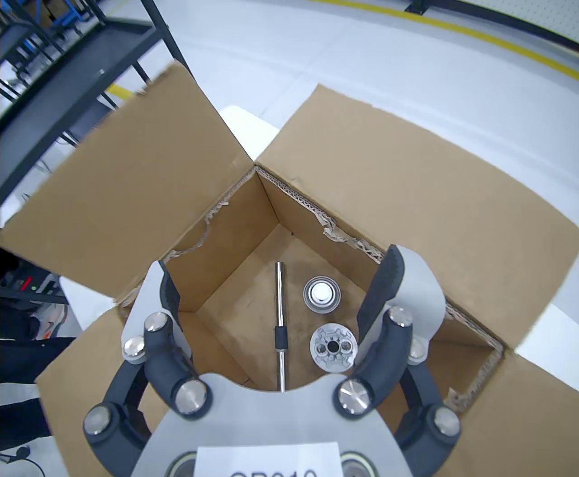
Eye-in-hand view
**Question:** I need to know: is the spot at column 481, row 130 over 200 centimetres from the camera? Answer yes or no.
**Answer:** No

**Question:** Checking: how far is the spot at column 278, row 360 from the spot at column 119, row 427?
**Answer:** Roughly 28.7 centimetres

**Question:** Depth difference? the spot at column 257, row 67 vs. the spot at column 179, row 132.
**Answer:** Roughly 120.0 centimetres

**Question:** From the spot at column 313, row 356, how far is the spot at column 257, row 67?
**Answer:** Roughly 175.3 centimetres

**Question:** Work out how far the spot at column 179, row 132 is from the spot at column 481, row 130.
**Answer:** Roughly 142.4 centimetres

